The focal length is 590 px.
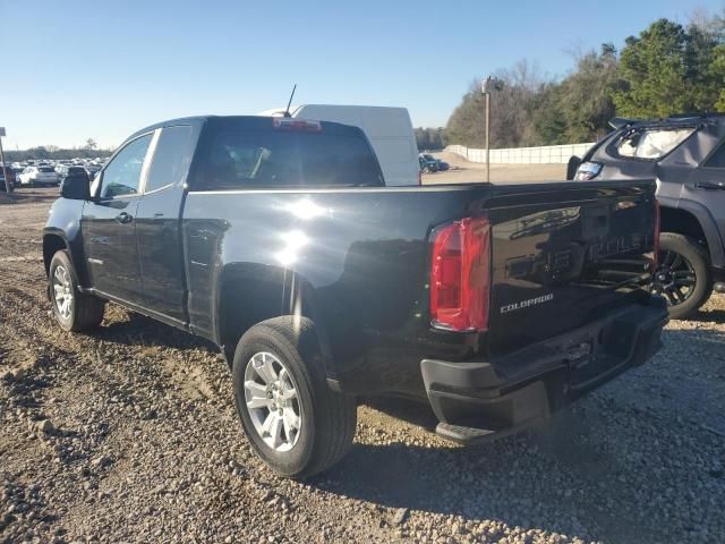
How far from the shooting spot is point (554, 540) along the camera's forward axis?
263cm

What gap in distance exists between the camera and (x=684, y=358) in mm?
4645

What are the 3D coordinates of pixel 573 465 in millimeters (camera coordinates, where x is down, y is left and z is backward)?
(1055, -1153, -3213)

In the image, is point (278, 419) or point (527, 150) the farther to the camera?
point (527, 150)

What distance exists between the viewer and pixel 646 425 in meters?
3.60

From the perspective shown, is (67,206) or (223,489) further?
(67,206)

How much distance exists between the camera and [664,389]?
4.12 metres

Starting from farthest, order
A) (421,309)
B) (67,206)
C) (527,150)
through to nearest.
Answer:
(527,150), (67,206), (421,309)

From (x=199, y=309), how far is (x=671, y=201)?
4.37m

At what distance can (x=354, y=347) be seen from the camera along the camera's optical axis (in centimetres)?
270

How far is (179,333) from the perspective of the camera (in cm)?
573

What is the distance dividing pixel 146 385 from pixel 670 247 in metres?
4.75

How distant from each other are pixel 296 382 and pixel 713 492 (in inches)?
84.8

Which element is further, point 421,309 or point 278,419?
point 278,419

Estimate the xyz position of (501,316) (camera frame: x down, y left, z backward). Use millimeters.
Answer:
(191, -591, -2508)

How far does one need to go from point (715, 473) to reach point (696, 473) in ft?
0.33

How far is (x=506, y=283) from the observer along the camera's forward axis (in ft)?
8.24

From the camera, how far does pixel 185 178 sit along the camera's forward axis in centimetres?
387

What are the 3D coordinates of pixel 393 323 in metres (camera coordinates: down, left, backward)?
(0.22, -0.14, -2.57)

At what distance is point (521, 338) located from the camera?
8.70 ft

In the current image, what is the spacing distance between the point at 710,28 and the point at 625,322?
53.1m

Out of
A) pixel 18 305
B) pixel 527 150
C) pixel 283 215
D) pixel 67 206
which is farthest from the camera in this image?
pixel 527 150

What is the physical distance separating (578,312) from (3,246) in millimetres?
12890
